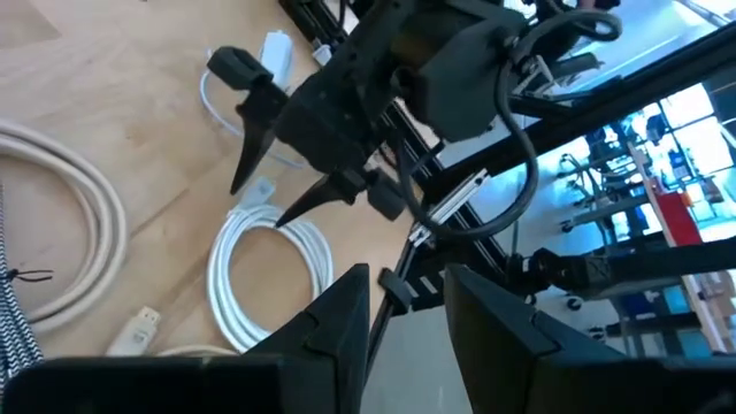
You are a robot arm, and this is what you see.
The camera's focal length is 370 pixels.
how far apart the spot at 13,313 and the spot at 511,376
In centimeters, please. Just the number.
24.3
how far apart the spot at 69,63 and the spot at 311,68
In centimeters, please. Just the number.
28.4
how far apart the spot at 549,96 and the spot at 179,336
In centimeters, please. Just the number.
46.2
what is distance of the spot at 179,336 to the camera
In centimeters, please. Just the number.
26.5
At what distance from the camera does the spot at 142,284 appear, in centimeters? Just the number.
26.0
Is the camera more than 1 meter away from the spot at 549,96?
No.
